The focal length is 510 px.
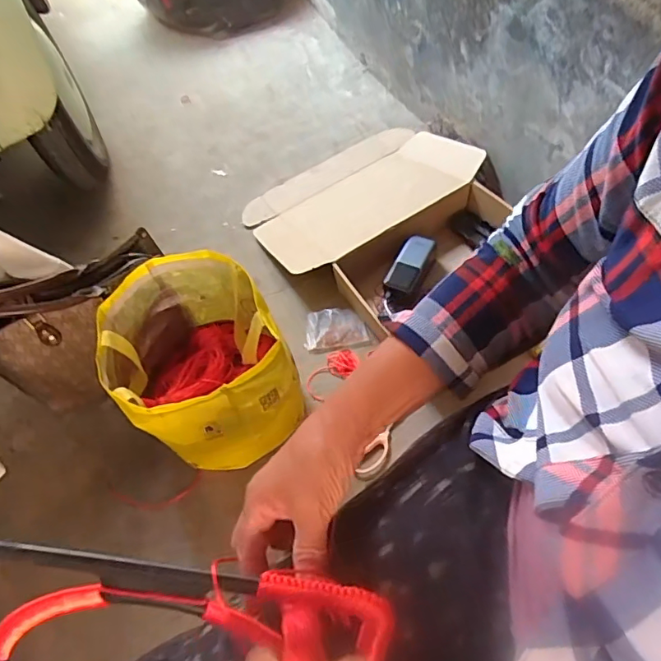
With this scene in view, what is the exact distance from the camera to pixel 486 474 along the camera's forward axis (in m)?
0.348

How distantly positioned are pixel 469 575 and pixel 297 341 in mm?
601

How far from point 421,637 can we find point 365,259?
2.173ft

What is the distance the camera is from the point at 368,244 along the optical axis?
2.992 ft

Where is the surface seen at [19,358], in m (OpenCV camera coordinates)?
(-0.454, 0.041, 0.737)

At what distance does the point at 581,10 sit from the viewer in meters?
0.642

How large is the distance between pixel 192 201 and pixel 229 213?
10.5 centimetres

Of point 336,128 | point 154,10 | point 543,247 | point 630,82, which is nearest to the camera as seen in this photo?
point 543,247

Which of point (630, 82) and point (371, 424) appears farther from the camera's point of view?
point (630, 82)

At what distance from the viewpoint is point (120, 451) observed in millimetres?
818

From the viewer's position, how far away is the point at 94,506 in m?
0.772

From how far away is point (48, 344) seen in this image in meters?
0.744

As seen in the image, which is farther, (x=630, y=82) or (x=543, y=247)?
(x=630, y=82)

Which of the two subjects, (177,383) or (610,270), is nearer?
(610,270)

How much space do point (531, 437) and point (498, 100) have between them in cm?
72.0

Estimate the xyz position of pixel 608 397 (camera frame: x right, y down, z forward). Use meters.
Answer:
(0.142, 0.034, 0.258)

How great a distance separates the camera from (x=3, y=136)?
2.991ft

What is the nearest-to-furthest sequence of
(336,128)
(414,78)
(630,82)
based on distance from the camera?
1. (630,82)
2. (414,78)
3. (336,128)

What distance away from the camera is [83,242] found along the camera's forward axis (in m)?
1.084

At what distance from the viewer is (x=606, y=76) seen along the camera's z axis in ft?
2.127

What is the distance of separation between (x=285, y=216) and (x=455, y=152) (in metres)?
0.371

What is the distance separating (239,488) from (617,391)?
2.065ft

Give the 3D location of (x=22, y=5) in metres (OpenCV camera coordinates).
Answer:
(-0.640, -0.676, 1.051)
